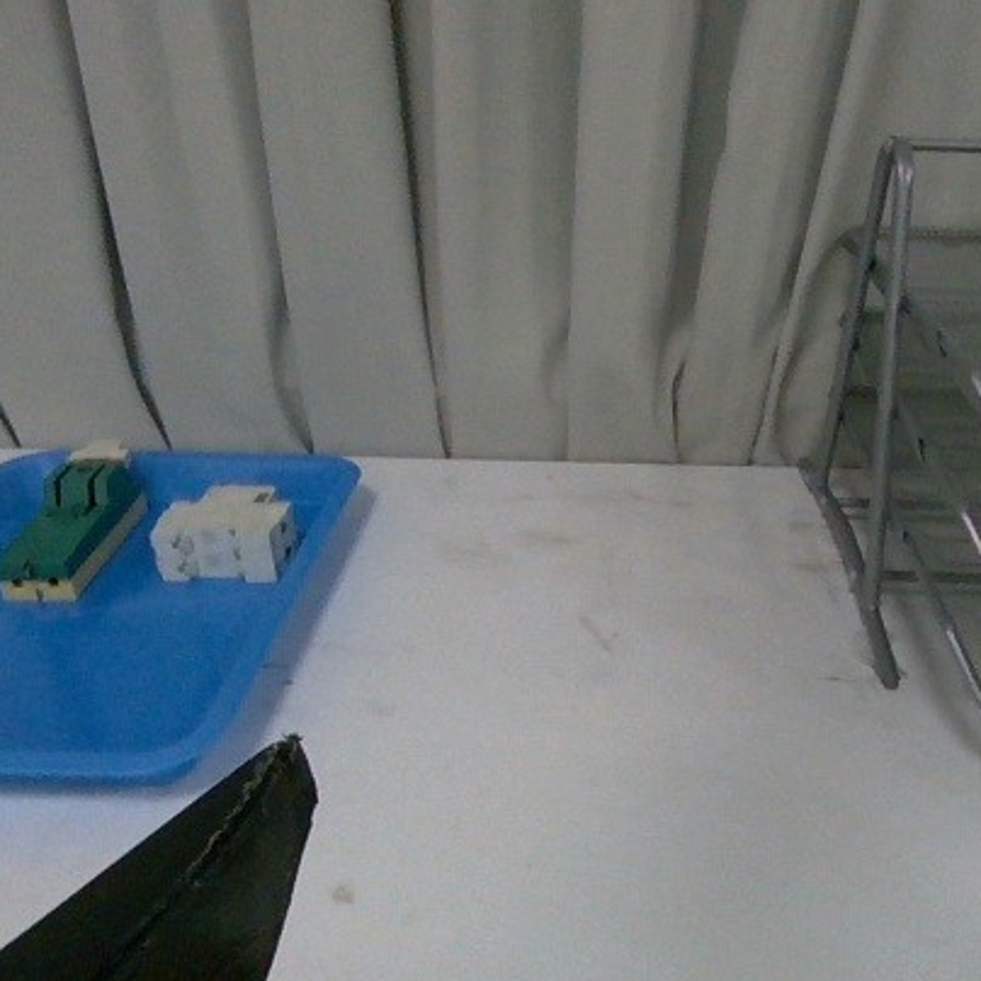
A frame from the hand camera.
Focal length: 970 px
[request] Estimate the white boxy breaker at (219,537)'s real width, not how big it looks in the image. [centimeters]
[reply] 8.7 cm
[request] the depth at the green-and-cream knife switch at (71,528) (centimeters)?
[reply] 61.0 cm
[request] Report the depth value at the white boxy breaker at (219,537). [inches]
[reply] 23.5 in
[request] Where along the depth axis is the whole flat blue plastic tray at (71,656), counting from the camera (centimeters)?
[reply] 54.2 cm
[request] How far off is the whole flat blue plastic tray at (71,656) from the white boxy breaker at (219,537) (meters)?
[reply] 0.107 m
